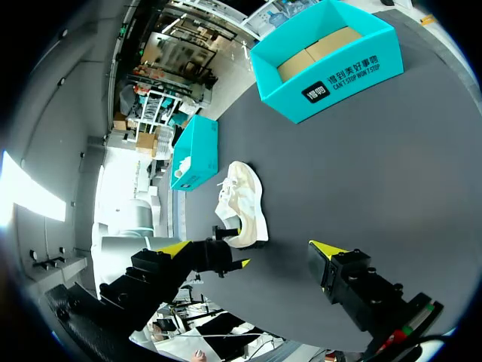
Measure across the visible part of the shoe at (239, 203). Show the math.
Actual size: about 13.1 cm
Opposite edges: (216, 207), (260, 201)
Apparent size = sqrt((260 - 216)^2 + (207 - 201)^2) = 44 px
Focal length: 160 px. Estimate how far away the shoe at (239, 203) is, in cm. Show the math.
Distance from the camera = focal length * actual size / apparent size = 160 * 13.1 / 44 = 47.6 cm
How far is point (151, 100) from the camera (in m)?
2.660
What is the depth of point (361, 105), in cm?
27.2
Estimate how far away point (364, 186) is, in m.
0.266
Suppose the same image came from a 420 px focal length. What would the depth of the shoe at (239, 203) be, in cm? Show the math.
Distance from the camera = focal length * actual size / apparent size = 420 * 13.1 / 44 = 125.0 cm
